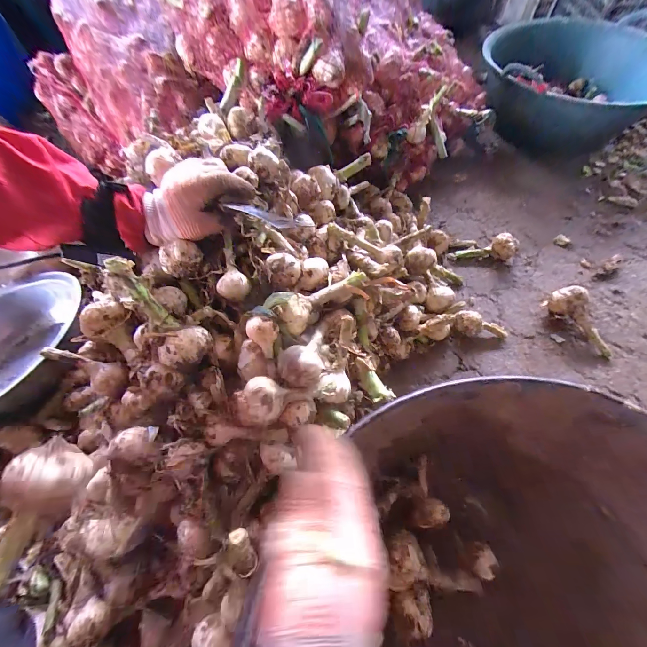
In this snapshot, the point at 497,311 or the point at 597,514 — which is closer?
the point at 597,514

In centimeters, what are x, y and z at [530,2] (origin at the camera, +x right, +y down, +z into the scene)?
(81.4, -126.3, 114.6)

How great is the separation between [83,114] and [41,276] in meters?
0.44

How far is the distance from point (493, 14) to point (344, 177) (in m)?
1.55

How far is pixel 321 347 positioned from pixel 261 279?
118 millimetres

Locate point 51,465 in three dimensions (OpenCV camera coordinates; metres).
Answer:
(-0.239, 0.125, 0.257)

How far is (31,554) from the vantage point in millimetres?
430

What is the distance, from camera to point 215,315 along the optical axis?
368 mm

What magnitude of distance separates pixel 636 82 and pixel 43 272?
1.73 m

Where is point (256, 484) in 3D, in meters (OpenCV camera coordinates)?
(-0.082, 0.198, 0.358)

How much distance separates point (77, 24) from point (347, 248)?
0.87 meters

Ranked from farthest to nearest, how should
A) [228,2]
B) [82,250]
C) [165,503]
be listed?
1. [228,2]
2. [165,503]
3. [82,250]

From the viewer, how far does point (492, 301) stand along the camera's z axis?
0.66 m

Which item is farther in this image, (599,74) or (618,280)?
(599,74)

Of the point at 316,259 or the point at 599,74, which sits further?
the point at 599,74

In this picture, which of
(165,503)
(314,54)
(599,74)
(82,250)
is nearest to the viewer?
(82,250)

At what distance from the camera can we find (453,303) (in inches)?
22.11

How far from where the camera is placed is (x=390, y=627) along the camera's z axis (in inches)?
14.57

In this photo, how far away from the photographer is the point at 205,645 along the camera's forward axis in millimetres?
313

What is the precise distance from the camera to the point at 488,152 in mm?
914

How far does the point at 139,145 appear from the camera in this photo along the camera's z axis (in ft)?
1.37

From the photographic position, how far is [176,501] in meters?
0.40

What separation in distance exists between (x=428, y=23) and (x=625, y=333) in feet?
3.46
